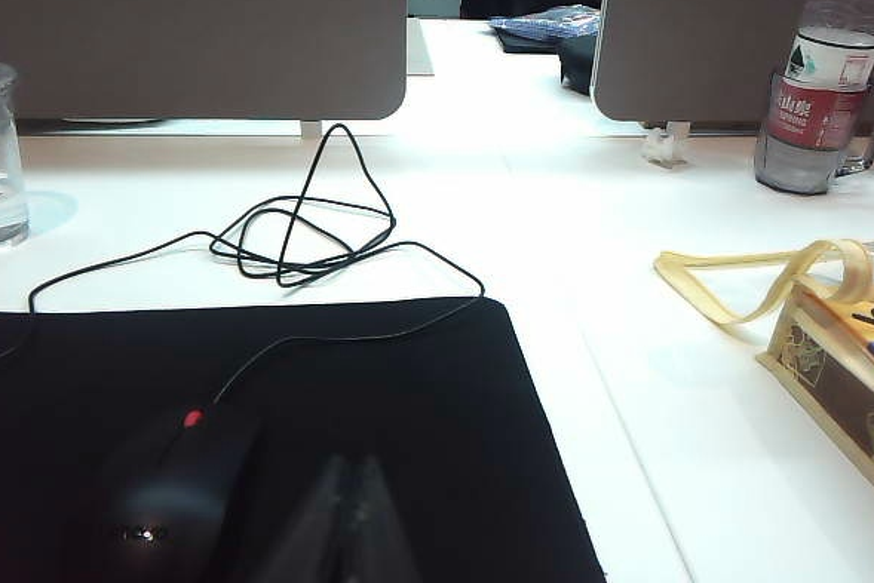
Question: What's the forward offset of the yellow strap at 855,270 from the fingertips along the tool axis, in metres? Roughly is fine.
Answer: roughly 0.22 m

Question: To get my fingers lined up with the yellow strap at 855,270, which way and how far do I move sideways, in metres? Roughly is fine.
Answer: 0.22 m to the right

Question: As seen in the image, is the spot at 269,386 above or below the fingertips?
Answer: above

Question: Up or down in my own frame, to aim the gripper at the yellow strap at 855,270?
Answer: down

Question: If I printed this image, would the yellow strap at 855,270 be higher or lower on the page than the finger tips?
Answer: higher

